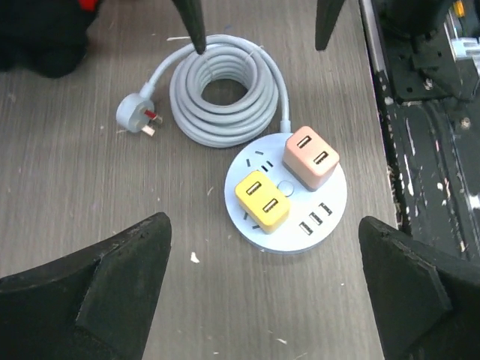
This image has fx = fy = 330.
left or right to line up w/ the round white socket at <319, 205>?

Right

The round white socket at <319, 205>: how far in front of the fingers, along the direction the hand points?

8.4 cm

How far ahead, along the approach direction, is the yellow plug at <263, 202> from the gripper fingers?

6.0 cm

